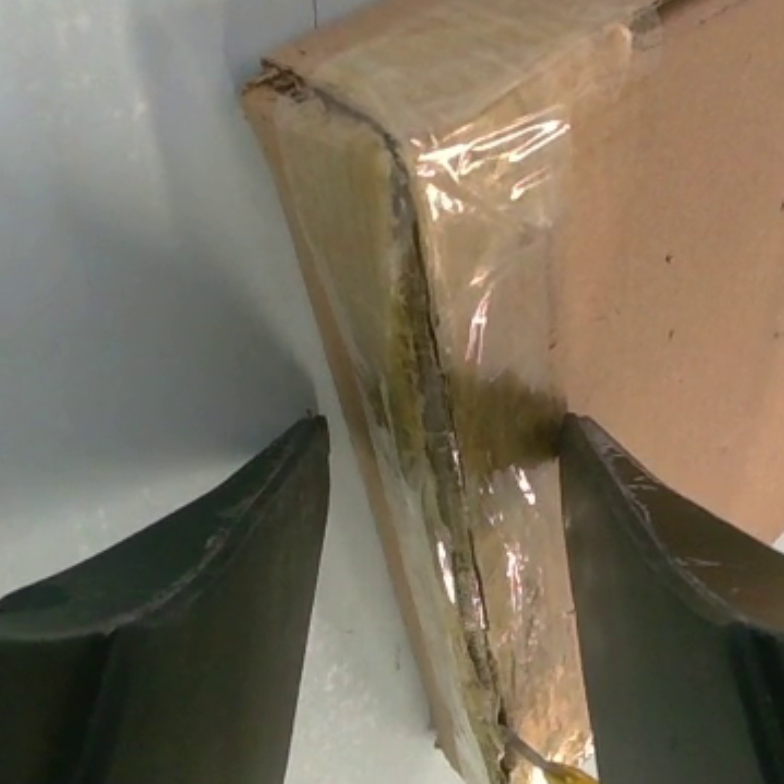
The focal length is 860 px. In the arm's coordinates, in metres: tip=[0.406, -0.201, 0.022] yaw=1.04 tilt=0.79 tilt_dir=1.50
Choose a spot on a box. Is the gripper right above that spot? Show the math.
Box: pixel (571, 169)
Where the gripper would land: (433, 413)
Offset right in the picture ≈ 0.008 m
Offset up in the picture ≈ 0.050 m
Picture right, in the arm's axes = (cos(yaw), sin(yaw)) = (cos(1.04), sin(1.04)) = (0.506, 0.862)
Picture up, in the arm's axes = (-sin(yaw), cos(yaw)) = (-0.862, 0.506)
Move = offset right × picture right + offset up × picture up = 0.008 × (0.506, 0.862) + 0.050 × (-0.862, 0.506) = (-0.039, 0.032) m
Goal = tip + move = (0.406, -0.201) + (-0.039, 0.032) = (0.367, -0.169) m
Length of the move = √((-0.039)² + 0.032²) = 0.050 m
Lined up (within 0.02 m)? 0.050 ≥ 0.02, so no
